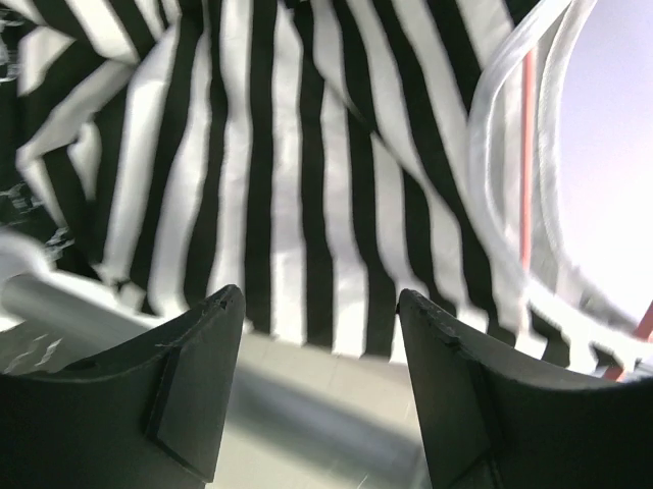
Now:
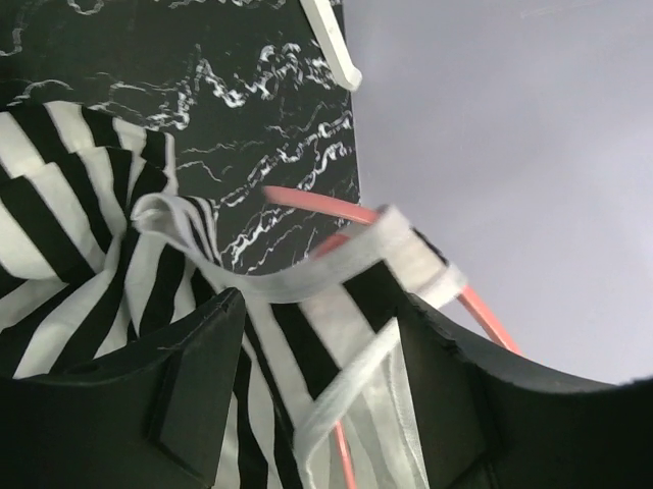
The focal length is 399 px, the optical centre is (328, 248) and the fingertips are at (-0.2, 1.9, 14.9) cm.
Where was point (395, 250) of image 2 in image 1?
out of view
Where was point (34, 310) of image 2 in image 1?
[121, 87]
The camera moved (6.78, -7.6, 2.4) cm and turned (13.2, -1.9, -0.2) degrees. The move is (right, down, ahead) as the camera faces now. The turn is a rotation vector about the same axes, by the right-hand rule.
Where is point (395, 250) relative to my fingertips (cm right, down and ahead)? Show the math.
In image 1: out of view, so can't triangulate
Depth ≈ 16.0 cm
Right of the camera = (x − centre x) × depth / focal length = (395 − 328) × 16.0 / 399 = 2.7 cm
Down from the camera = (y − centre y) × depth / focal length = (250 − 248) × 16.0 / 399 = 0.1 cm
From the fingertips = (right, down, depth) − fingertips = (2.7, 0.1, 16.0) − (-0.2, 1.9, 14.9) = (2.9, -1.8, 1.1) cm
Between the fingers? no
